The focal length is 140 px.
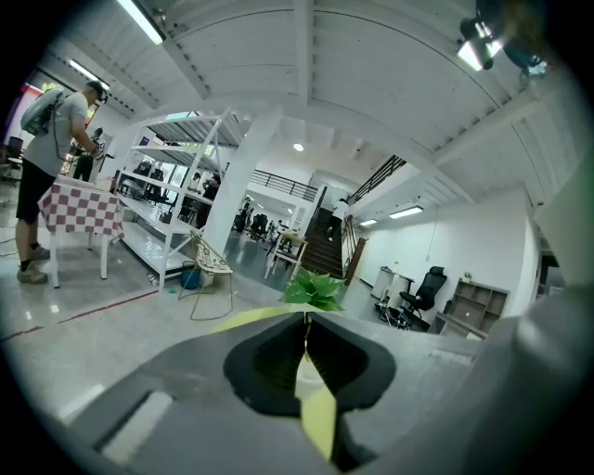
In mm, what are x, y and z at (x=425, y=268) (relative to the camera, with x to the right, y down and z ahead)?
(2485, 574, 2191)

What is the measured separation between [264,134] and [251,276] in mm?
1856

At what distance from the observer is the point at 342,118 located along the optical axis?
142.5 cm

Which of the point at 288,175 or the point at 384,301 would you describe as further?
the point at 288,175

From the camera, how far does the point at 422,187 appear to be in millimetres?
2011

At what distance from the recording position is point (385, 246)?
3.755m

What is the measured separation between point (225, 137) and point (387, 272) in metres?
3.912

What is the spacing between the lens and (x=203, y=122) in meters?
1.101

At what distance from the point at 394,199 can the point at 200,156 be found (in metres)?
3.508

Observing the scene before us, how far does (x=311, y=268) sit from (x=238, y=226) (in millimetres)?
3287

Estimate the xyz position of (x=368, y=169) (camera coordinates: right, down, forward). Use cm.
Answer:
(325.7, -336.4, 589.4)

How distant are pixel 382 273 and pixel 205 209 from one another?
431.3 cm

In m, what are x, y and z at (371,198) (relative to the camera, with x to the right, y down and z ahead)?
(1.787, -1.011, 3.186)

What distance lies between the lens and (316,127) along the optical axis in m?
4.596

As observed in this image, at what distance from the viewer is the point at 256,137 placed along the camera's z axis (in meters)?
1.476

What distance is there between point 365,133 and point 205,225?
90.83 inches

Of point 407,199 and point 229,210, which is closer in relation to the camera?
point 229,210

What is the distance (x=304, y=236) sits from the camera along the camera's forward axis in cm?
312.6

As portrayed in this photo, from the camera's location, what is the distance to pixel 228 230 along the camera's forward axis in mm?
1623

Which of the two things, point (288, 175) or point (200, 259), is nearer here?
point (200, 259)

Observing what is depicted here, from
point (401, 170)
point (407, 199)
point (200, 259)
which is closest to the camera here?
point (200, 259)

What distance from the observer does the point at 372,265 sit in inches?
160.35

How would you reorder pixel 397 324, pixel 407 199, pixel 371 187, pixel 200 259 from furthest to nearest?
pixel 371 187 → pixel 407 199 → pixel 397 324 → pixel 200 259
